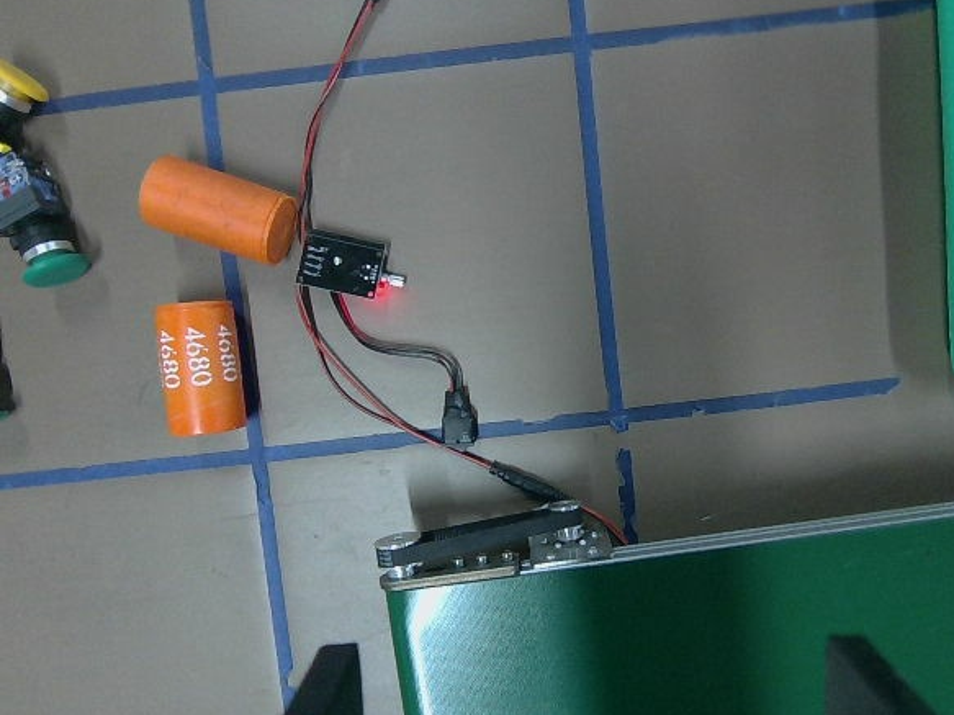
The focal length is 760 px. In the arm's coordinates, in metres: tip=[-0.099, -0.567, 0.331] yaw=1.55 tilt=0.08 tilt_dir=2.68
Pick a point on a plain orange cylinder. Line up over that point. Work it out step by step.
Plain orange cylinder: pixel (205, 205)
Going straight down, the gripper lands at: (534, 449)
Offset right in the picture: about -0.191 m
Offset up in the picture: about 0.154 m
Picture right, in the arm's axes = (cos(yaw), sin(yaw)) = (cos(1.55), sin(1.55)) = (0.021, 1.000)
Picture up, in the arm's axes = (-sin(yaw), cos(yaw)) = (-1.000, 0.021)
Move = offset right * picture right + offset up * picture up = -0.191 * (0.021, 1.000) + 0.154 * (-1.000, 0.021) = (-0.158, -0.188) m
Goal = tip + move = (-0.099, -0.567) + (-0.158, -0.188) = (-0.257, -0.755) m
Length of the move = sqrt((-0.158)^2 + (-0.188)^2) = 0.246 m
Already lined up (within 0.02 m)? 0.246 >= 0.02, so no
